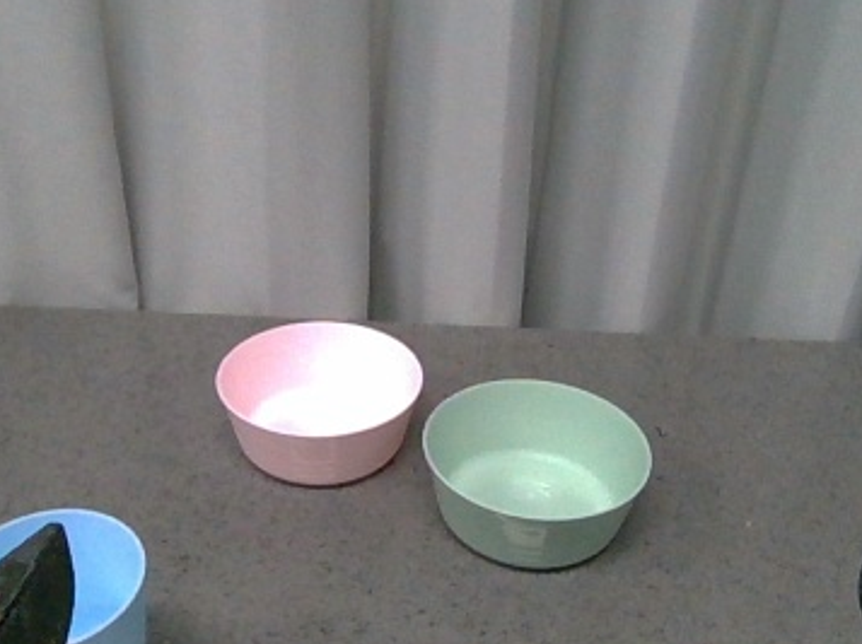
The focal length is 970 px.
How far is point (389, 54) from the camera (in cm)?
63.7
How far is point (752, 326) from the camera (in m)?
0.74
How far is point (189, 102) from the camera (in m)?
0.64
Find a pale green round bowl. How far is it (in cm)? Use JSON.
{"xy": [542, 466], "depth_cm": 55.2}
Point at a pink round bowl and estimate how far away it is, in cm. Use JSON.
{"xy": [315, 396], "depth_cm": 61.2}
